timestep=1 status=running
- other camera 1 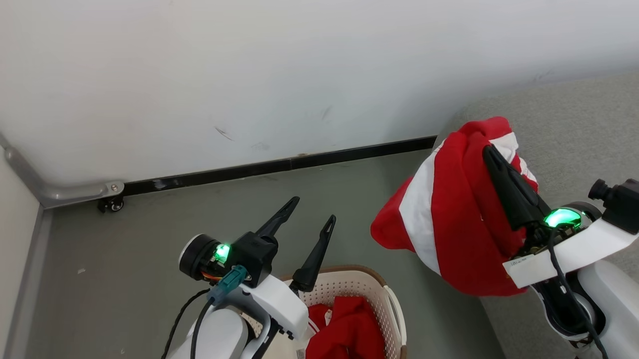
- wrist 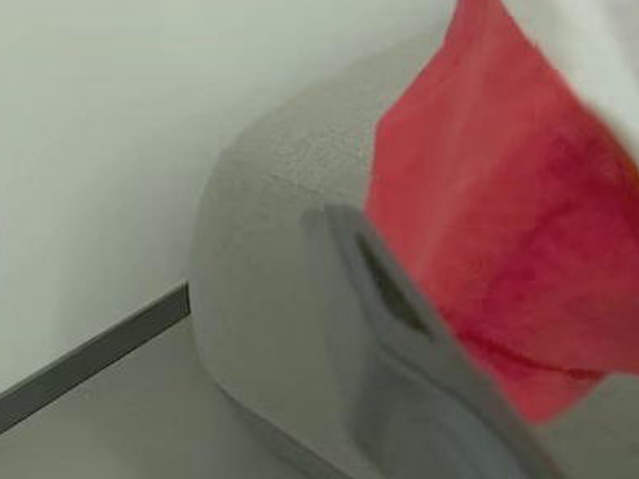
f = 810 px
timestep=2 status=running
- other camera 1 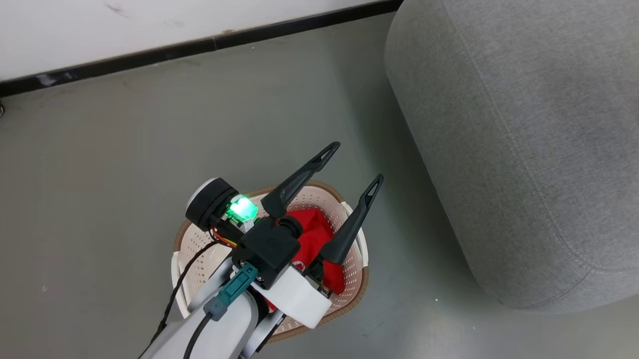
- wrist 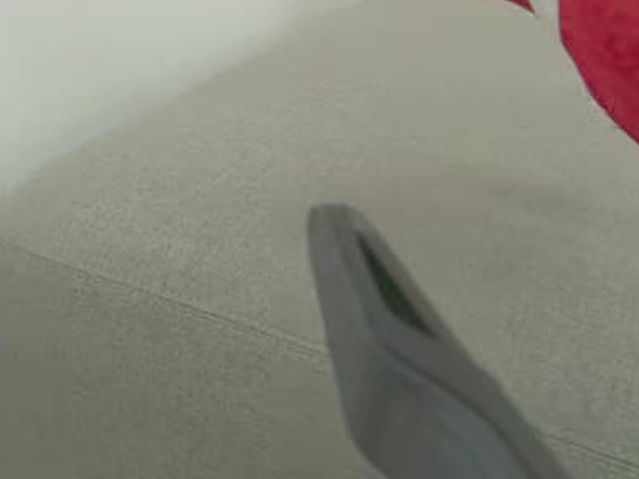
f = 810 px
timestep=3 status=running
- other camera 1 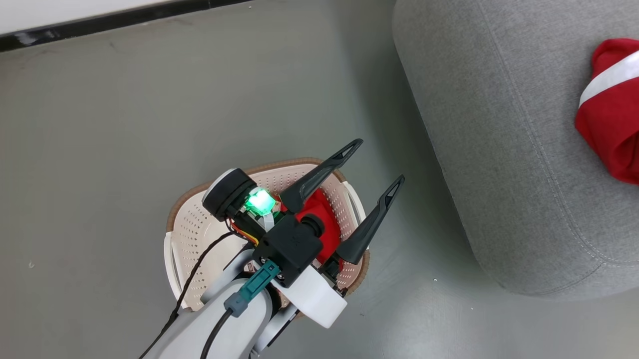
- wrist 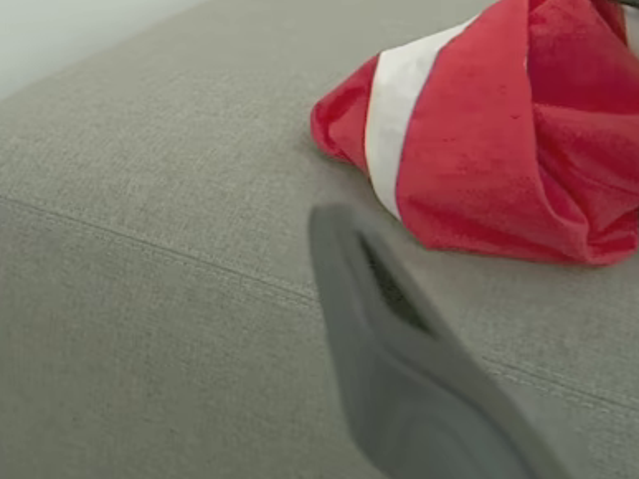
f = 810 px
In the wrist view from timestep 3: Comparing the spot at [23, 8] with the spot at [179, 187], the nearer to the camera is the spot at [179, 187].
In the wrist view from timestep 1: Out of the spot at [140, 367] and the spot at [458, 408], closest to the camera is the spot at [458, 408].
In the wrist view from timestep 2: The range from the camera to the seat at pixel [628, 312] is 18.2 in.
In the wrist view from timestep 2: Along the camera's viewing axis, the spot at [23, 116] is 32.3 in out.
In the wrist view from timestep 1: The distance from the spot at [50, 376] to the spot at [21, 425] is 2.8 in.
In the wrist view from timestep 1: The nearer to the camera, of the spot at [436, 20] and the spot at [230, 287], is the spot at [230, 287].
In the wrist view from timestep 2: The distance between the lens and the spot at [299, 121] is 25.4 in.
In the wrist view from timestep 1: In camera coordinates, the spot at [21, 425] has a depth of 34.3 in.
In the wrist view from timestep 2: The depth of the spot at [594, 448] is 16.3 in.
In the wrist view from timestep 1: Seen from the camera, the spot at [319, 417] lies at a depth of 25.9 in.
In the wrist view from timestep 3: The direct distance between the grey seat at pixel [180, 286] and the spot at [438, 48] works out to 7.4 in.
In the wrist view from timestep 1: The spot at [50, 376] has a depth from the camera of 33.6 in.
